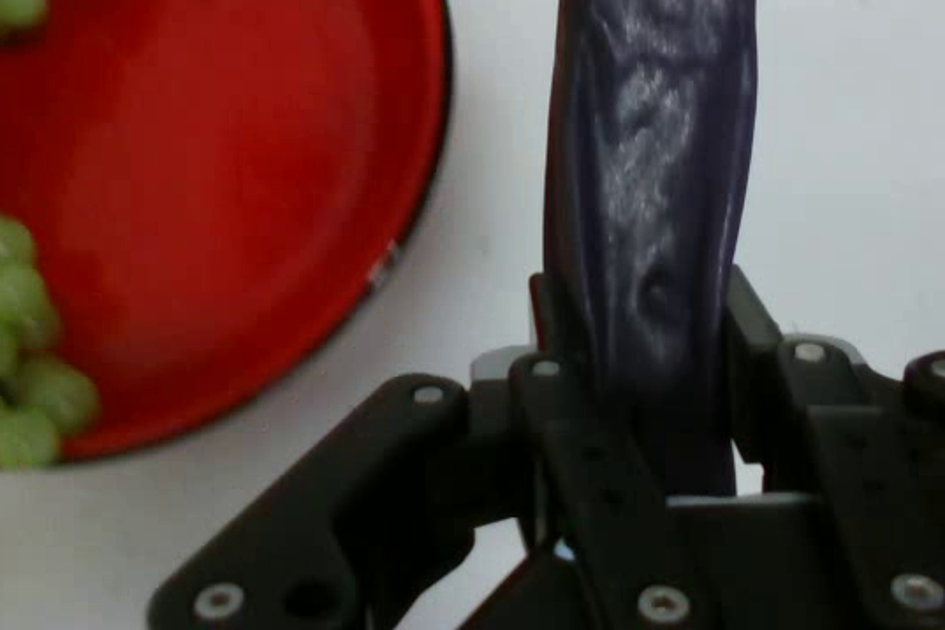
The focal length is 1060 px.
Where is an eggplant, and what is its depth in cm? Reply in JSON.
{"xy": [653, 122], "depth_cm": 17.0}
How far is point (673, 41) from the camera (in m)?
0.170
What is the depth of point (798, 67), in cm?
36.5
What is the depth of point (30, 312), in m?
0.325
